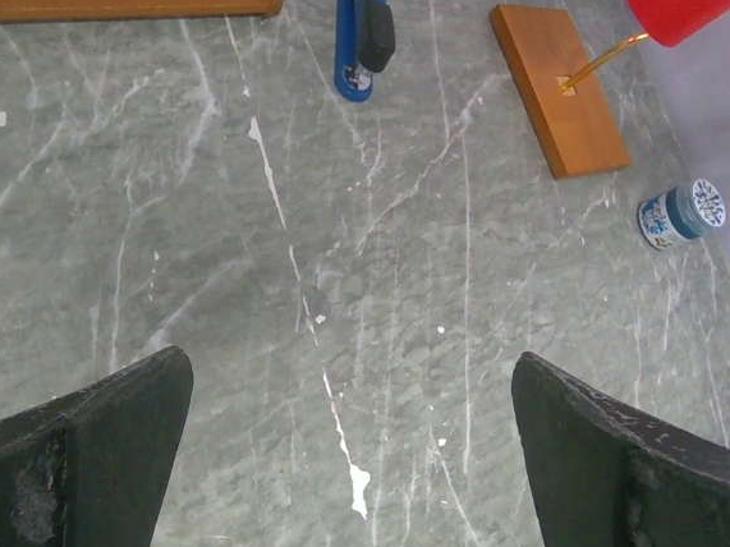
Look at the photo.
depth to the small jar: 612 millimeters.
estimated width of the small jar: 61 millimeters.
